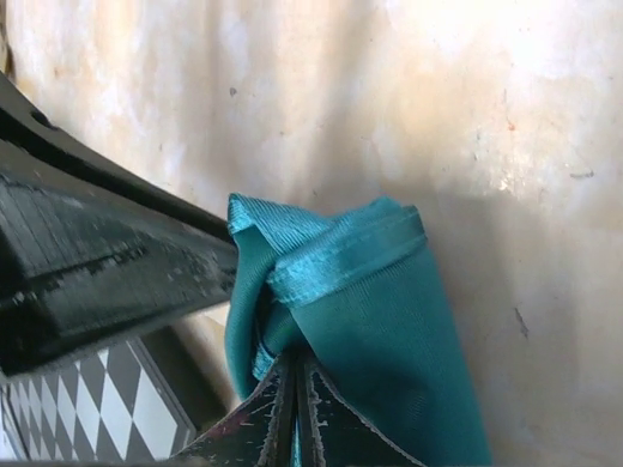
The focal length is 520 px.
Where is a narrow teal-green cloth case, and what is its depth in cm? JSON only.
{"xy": [338, 287], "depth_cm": 10.9}
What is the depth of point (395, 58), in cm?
12.9
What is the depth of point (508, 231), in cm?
11.3
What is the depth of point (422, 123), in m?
0.13
